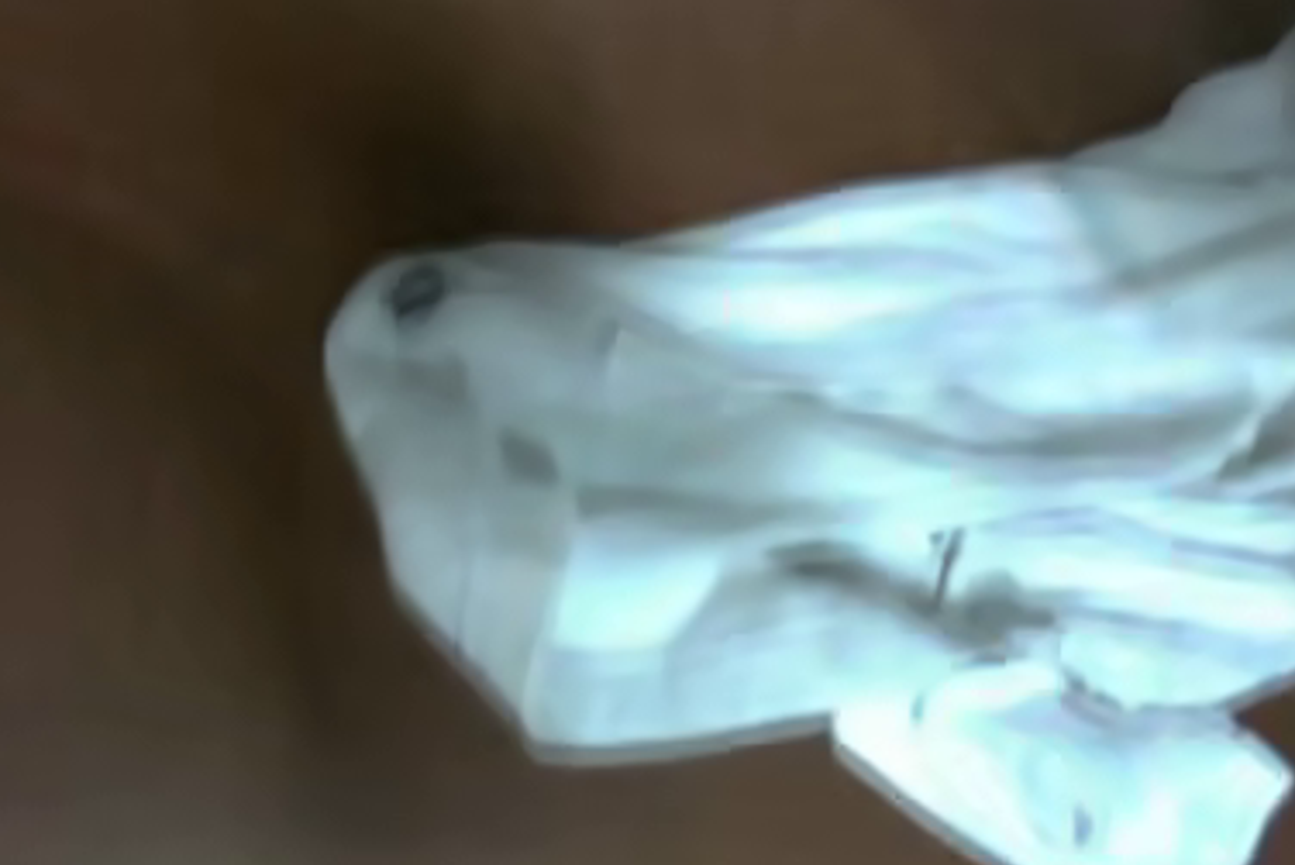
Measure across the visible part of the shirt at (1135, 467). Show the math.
Actual size ≈ 25.5 cm
Opposite edges: (1045, 164), (1253, 857)
Size in pixels = √((1253 - 1045)² + (857 - 164)²) = 724 px
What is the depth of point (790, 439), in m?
0.336
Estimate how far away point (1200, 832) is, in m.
0.376
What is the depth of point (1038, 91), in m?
0.408
